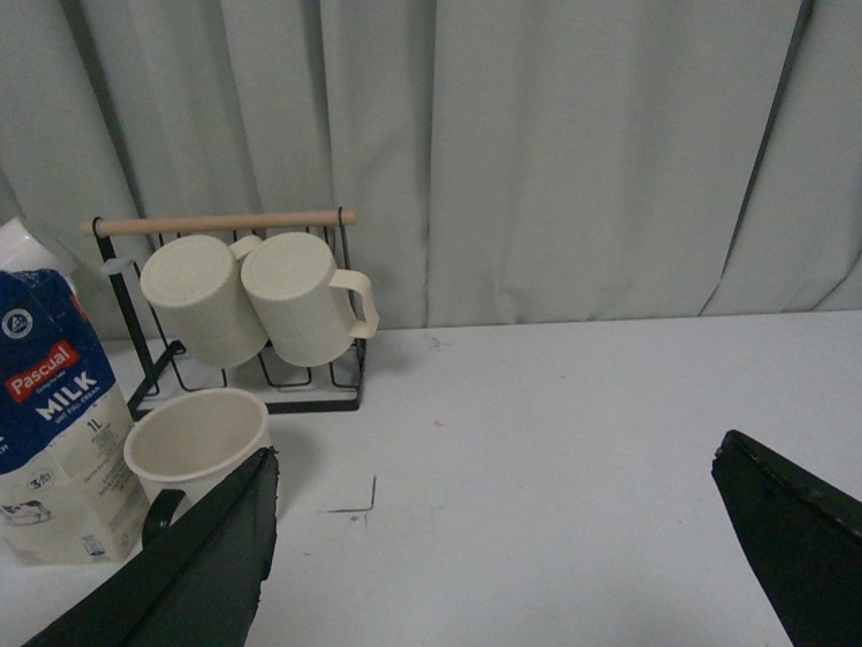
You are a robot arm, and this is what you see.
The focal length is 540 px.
fingertips to the cup at (294, 283) under 79 centimetres? Answer yes or no.
Answer: Yes
